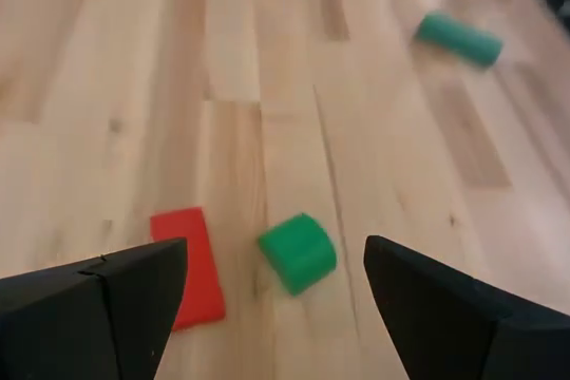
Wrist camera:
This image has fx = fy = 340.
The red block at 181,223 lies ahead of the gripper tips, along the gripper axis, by 75 mm.
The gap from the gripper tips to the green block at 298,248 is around 78 mm.
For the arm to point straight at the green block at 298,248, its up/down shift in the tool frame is 36 mm down.
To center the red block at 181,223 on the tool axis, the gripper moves 46 mm to the left and 24 mm down.
